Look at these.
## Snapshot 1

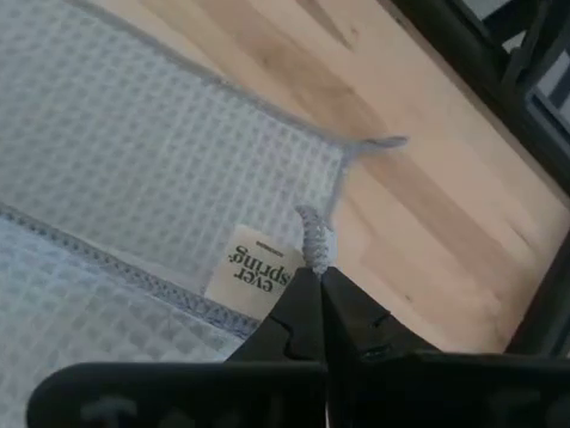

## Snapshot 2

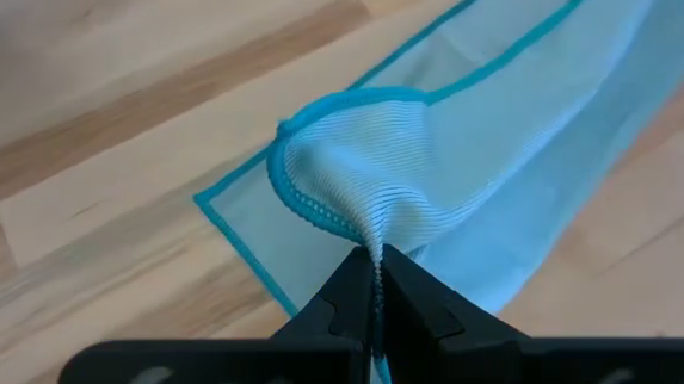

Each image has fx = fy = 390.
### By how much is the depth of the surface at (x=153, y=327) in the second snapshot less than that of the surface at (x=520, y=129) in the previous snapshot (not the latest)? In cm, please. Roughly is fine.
5

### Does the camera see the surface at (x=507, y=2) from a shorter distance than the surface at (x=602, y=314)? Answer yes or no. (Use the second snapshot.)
No.

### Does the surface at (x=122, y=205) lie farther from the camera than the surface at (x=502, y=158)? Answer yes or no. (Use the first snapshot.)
No.

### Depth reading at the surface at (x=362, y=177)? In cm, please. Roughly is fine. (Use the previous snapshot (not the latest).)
22

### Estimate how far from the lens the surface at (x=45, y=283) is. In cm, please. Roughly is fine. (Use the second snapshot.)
21

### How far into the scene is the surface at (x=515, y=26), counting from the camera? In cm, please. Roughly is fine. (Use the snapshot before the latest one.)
26

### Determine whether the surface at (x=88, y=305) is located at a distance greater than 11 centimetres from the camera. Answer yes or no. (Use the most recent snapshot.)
Yes.

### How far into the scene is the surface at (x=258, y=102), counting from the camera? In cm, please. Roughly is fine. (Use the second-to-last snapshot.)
21

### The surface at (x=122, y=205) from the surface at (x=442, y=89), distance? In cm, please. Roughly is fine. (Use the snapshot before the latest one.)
20

